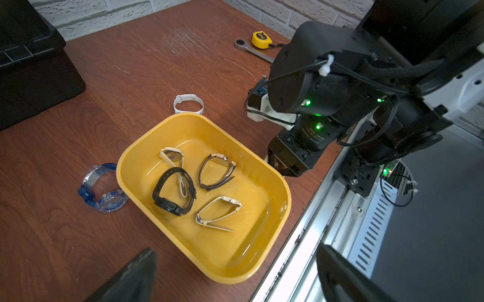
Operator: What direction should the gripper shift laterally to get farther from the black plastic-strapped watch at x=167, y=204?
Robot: Right
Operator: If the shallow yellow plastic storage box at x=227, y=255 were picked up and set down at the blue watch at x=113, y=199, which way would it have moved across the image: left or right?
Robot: Left
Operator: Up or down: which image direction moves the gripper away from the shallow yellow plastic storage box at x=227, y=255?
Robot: Up
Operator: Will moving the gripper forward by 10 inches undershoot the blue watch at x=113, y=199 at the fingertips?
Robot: No
